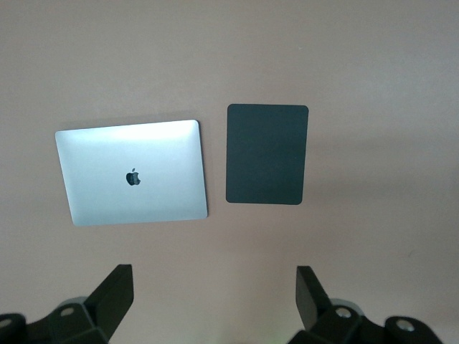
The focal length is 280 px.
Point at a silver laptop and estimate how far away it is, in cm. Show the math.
Location: (134, 173)
Opposite edges: (64, 180), (202, 168)
Apparent size = √((202 - 64)² + (180 - 168)²) = 139 px
Actual size ≈ 30.6 cm
Distance from the camera = focal length · actual size / apparent size = 280 · 30.6 / 139 = 61.6 cm
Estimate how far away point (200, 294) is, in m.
0.653
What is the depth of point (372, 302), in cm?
64.5
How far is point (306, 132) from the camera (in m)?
0.570
